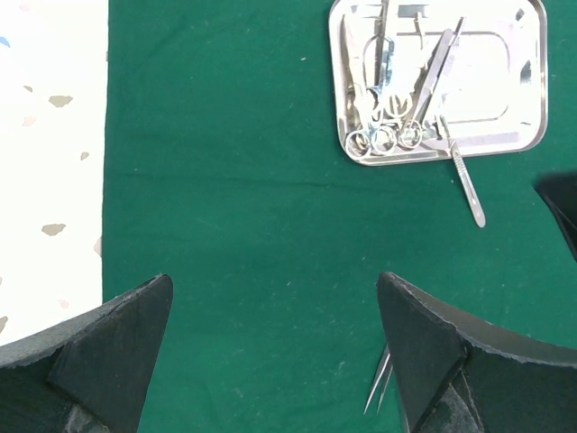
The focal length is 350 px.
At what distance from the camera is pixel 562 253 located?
1.373 feet

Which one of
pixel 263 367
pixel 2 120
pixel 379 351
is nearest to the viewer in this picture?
pixel 2 120

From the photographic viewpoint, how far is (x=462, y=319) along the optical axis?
0.300ft

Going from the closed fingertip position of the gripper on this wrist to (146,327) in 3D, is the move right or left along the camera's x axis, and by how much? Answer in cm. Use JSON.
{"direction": "left", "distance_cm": 4.2}

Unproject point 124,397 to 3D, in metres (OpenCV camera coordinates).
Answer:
(-0.051, 0.053, 0.104)

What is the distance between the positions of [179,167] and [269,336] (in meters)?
0.181

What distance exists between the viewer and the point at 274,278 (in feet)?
1.113

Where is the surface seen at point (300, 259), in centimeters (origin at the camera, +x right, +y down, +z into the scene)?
(0.6, 3.9, 34.3)

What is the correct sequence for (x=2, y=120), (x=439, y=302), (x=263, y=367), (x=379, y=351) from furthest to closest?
(x=379, y=351) > (x=263, y=367) > (x=2, y=120) > (x=439, y=302)

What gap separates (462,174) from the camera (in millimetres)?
375

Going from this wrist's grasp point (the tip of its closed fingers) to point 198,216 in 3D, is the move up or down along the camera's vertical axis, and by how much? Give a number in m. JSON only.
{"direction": "up", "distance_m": 0.028}

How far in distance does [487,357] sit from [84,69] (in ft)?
1.117

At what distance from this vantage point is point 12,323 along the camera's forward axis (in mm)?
292

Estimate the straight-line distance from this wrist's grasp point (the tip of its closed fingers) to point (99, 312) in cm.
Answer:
6.8

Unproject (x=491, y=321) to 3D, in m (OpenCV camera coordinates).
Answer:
(0.228, 0.118, 0.403)

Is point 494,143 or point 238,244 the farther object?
point 494,143

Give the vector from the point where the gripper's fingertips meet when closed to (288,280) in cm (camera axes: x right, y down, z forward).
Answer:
(0.2, 3.4, 19.4)

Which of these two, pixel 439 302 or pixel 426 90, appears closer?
pixel 439 302

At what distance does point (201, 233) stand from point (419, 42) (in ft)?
0.940

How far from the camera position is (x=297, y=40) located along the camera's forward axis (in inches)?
12.78

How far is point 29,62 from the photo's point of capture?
0.915 ft

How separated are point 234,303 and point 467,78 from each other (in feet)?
1.090

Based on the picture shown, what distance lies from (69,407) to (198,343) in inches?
10.35

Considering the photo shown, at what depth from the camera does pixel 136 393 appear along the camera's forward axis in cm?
11.1

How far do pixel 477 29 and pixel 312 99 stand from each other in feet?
0.652

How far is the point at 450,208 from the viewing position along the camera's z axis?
1.238 feet

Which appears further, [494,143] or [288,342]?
[494,143]
